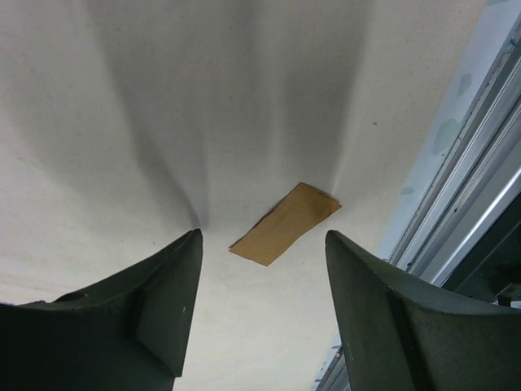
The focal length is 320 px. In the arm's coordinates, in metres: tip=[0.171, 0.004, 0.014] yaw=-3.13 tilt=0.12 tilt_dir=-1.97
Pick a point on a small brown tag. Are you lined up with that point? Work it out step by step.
Small brown tag: pixel (285, 222)
Spot straight below the gripper: (263, 227)
Gap right in the picture ≈ 0.011 m
Gap up in the picture ≈ 0.003 m
Picture right, in the arm's axes = (cos(yaw), sin(yaw)) = (cos(-3.13), sin(-3.13)) = (-1.000, -0.012)
Picture up, in the arm's axes = (-sin(yaw), cos(yaw)) = (0.012, -1.000)
Move = gap right × picture right + gap up × picture up = 0.011 × (-1.000, -0.012) + 0.003 × (0.012, -1.000) = (-0.011, -0.003) m
New position = tip + move = (0.171, 0.004) + (-0.011, -0.003) = (0.160, 0.001) m
Length of the move = √((-0.011)² + (-0.003)²) = 0.011 m
Lined up (within 0.02 m)? 0.011 < 0.02, so yes
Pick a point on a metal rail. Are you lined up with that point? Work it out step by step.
Metal rail: pixel (464, 187)
Spot straight below the gripper: (263, 227)
Gap right in the picture ≈ 0.101 m
Gap up in the picture ≈ 0.013 m
Picture right, in the arm's axes = (cos(yaw), sin(yaw)) = (cos(-3.13), sin(-3.13)) = (-1.000, -0.012)
Picture up, in the arm's axes = (-sin(yaw), cos(yaw)) = (0.012, -1.000)
Move = gap right × picture right + gap up × picture up = 0.101 × (-1.000, -0.012) + 0.013 × (0.012, -1.000) = (-0.101, -0.014) m
New position = tip + move = (0.171, 0.004) + (-0.101, -0.014) = (0.070, -0.010) m
Length of the move = √((-0.101)² + (-0.014)²) = 0.102 m
Lined up (within 0.02 m)? 0.102 ≥ 0.02, so no
